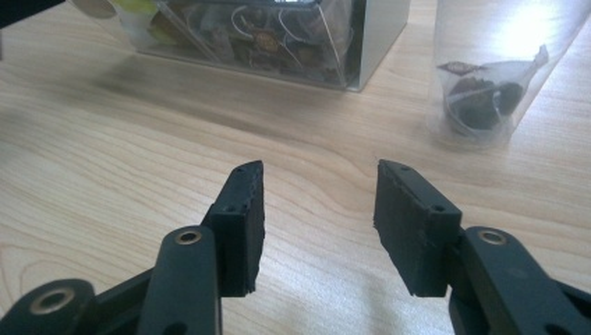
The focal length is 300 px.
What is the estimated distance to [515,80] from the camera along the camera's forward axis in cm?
14.1

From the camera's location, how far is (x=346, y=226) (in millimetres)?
150

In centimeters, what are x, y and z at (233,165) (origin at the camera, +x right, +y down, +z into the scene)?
(-3.8, -0.1, 19.0)

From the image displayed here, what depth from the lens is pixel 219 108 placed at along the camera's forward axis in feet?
0.772

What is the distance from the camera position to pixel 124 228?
0.169 metres

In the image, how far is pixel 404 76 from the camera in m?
0.229

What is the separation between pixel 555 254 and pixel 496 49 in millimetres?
91

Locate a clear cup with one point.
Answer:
(488,77)

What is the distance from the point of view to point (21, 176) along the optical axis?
0.695 ft

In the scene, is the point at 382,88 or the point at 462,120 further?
the point at 382,88

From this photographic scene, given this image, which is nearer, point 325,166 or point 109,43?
point 325,166

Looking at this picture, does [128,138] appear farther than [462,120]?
Yes

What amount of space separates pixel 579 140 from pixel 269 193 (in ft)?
0.566

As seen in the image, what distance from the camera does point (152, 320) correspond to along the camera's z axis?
0.157 feet

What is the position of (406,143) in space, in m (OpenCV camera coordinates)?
(0.067, -0.014, 0.182)

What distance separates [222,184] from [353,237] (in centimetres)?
8.3

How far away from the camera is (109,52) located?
34.3cm

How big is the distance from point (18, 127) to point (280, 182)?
0.812ft
